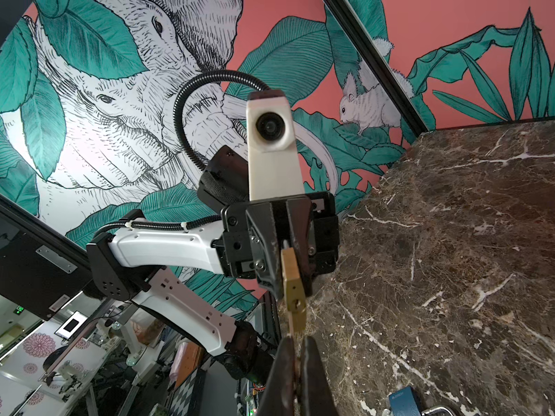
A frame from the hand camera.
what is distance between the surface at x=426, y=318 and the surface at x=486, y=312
81 mm
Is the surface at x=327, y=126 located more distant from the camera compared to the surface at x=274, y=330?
yes
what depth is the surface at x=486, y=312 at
291 mm
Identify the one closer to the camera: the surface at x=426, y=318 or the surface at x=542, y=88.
the surface at x=426, y=318
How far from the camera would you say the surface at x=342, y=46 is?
714 mm
